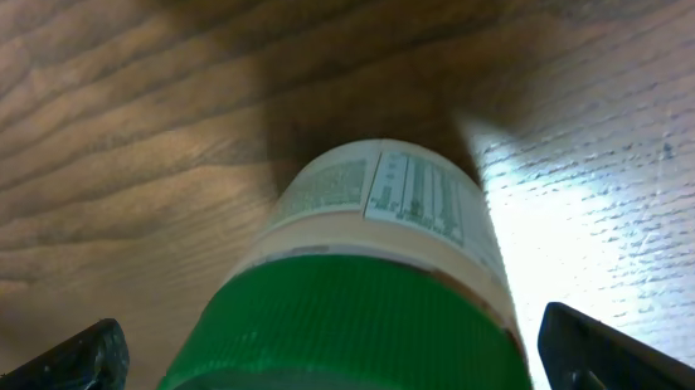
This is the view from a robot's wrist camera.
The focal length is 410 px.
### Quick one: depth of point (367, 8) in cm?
around 11.0 centimeters

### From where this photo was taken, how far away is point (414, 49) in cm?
around 11.2 centimeters

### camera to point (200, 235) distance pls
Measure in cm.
around 15.6 centimeters

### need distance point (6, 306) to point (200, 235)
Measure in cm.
around 14.1 centimeters

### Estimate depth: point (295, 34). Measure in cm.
around 11.6 centimeters

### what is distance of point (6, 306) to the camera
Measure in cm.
around 20.5 centimeters

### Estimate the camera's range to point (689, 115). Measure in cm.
around 10.7 centimeters

